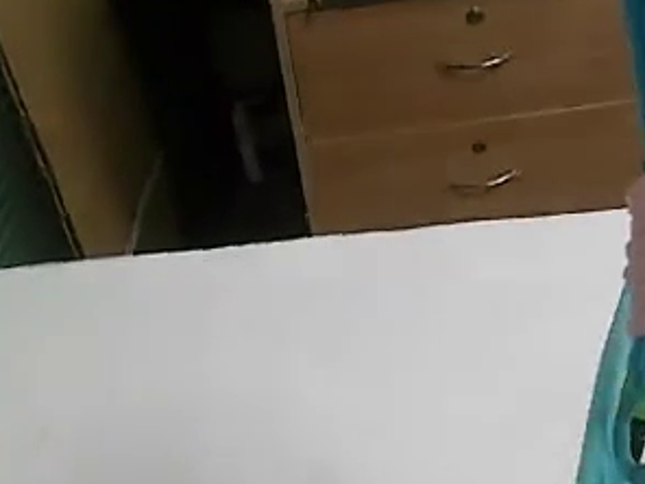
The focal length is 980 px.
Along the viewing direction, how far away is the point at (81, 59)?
approximately 1.456 m
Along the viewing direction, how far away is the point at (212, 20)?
approximately 1.838 m
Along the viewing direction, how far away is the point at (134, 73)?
approximately 1.697 m
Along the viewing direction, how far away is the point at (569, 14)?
approximately 1.309 m
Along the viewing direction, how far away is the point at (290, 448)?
approximately 0.488 m
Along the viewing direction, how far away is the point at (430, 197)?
approximately 1.456 m
